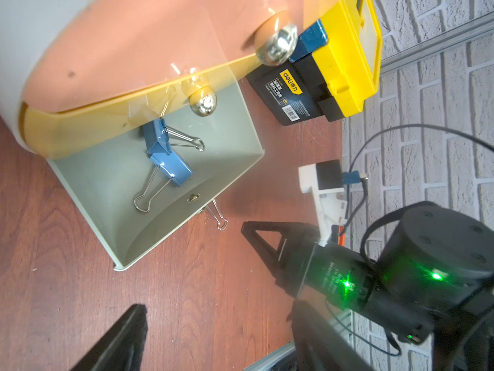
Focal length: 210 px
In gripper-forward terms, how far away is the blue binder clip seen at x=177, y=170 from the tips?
190 mm

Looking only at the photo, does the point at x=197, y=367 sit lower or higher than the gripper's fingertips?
Lower

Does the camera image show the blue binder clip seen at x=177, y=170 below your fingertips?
No

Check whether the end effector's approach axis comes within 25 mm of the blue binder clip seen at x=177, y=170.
No

